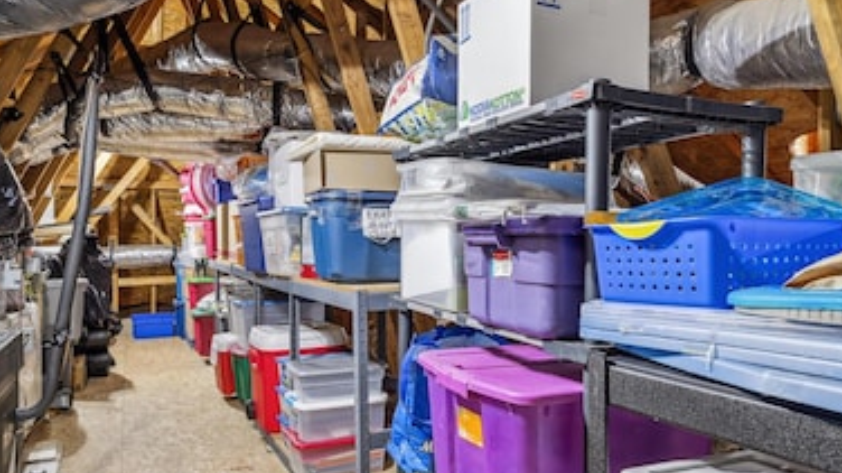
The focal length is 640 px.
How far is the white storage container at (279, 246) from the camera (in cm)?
289.3
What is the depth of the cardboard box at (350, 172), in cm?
258.3
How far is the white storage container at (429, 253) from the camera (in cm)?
168.1
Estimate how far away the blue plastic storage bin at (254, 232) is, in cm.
335.9
